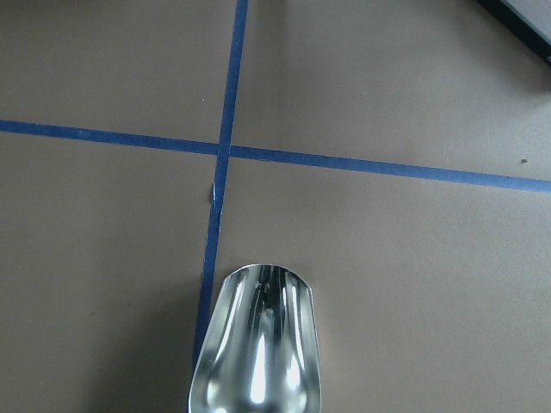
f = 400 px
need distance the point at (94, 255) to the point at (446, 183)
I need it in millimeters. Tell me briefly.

About 305 millimetres, straight-line.

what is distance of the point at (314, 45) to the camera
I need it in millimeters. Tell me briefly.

About 346 millimetres from the camera.

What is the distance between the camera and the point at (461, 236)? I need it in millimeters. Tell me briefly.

Looks like 340 millimetres.

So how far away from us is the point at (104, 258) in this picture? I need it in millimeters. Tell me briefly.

Around 334 millimetres.

